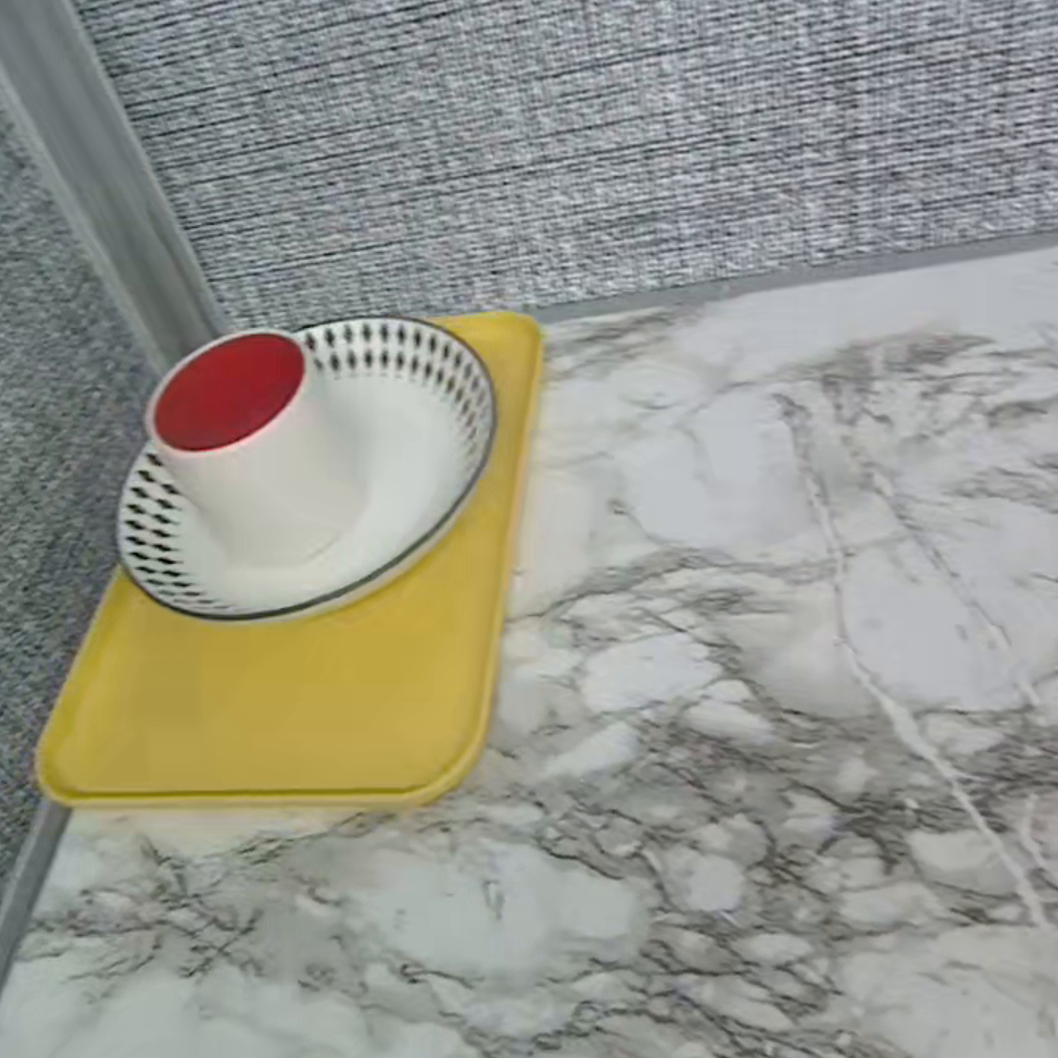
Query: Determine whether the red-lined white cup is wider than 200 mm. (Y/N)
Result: N
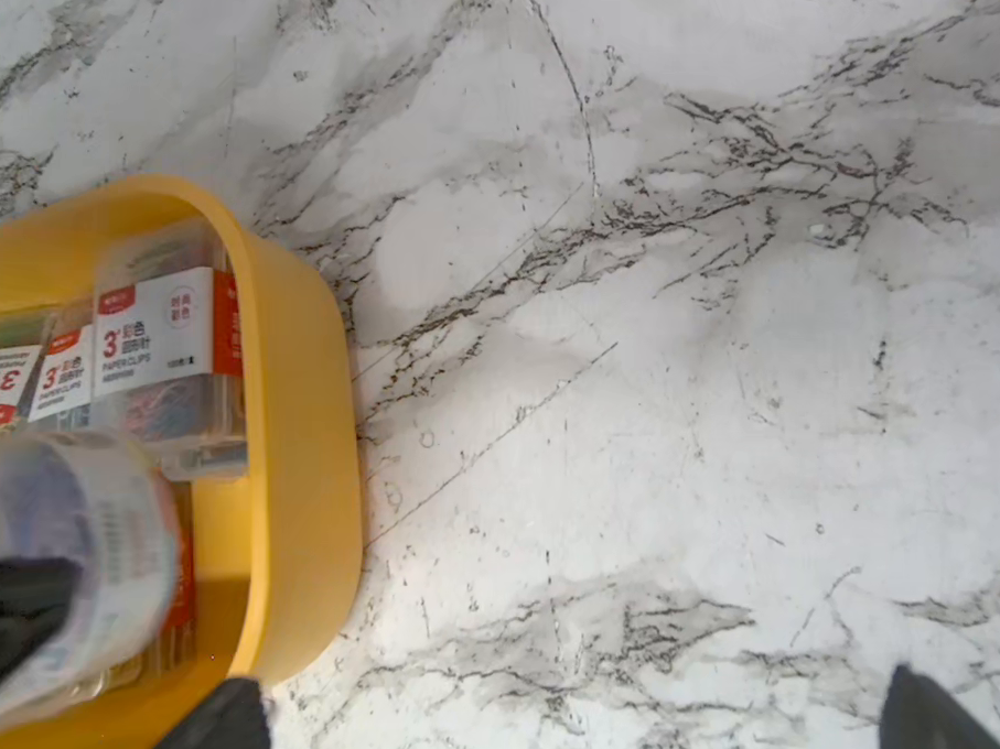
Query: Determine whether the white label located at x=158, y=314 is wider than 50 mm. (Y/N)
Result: N
